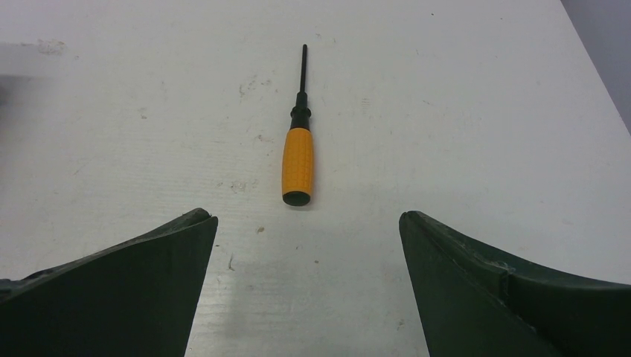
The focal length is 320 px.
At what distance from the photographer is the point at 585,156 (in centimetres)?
26.4

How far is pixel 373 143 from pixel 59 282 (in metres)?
0.22

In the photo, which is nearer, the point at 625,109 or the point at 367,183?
the point at 367,183

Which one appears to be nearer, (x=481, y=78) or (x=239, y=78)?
(x=239, y=78)

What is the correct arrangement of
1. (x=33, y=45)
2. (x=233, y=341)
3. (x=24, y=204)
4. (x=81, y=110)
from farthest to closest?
(x=33, y=45) > (x=81, y=110) > (x=24, y=204) > (x=233, y=341)

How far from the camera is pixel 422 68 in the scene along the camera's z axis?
29.6cm

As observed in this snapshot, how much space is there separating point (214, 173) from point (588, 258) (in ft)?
0.89

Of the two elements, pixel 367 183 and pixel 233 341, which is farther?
pixel 367 183

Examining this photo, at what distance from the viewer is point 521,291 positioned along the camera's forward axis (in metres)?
0.07

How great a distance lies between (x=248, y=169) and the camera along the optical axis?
0.774 feet

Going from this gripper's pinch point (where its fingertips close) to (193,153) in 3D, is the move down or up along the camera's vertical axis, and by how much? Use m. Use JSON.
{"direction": "up", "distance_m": 0.036}

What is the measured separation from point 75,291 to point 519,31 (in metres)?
0.41

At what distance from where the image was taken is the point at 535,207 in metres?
0.24

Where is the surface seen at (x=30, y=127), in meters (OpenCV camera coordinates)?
(-0.212, -0.038, 0.239)

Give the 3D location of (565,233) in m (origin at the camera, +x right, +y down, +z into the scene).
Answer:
(0.183, 0.040, 0.231)

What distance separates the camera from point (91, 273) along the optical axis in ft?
0.24

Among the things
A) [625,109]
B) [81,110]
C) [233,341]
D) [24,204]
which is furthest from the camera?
[625,109]

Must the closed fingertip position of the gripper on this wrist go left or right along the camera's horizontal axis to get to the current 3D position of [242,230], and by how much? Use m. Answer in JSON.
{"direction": "left", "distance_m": 0.044}

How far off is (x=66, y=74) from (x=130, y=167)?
0.11 metres

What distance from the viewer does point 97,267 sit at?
8.0cm

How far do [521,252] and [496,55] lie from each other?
0.20m

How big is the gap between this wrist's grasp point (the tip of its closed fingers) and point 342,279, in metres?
0.07

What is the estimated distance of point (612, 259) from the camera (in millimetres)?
224

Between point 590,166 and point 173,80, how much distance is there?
35.0 cm

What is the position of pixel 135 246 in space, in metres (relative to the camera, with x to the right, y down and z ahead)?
(-0.053, 0.020, 0.096)

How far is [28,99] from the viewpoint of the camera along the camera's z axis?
0.822 ft

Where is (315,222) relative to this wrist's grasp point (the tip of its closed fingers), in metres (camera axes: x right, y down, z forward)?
(0.005, 0.012, 0.072)
